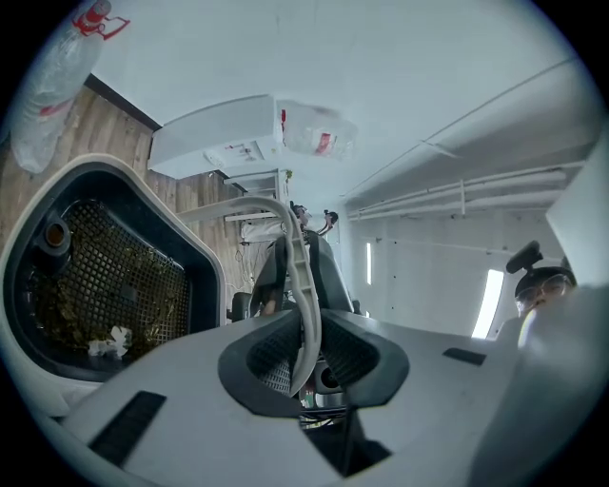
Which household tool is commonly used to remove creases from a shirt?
A clothes iron
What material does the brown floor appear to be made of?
Wood or wood-effect planks
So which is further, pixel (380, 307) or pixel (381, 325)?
pixel (380, 307)
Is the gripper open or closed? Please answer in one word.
Open
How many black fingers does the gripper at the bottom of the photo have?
The gripper has two black fingers.
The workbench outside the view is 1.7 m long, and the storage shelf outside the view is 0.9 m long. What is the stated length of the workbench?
1.7 m
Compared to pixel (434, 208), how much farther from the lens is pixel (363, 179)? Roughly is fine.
2 ft
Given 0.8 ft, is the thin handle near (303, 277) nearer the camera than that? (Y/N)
Y
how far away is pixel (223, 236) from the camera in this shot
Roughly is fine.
5 ft
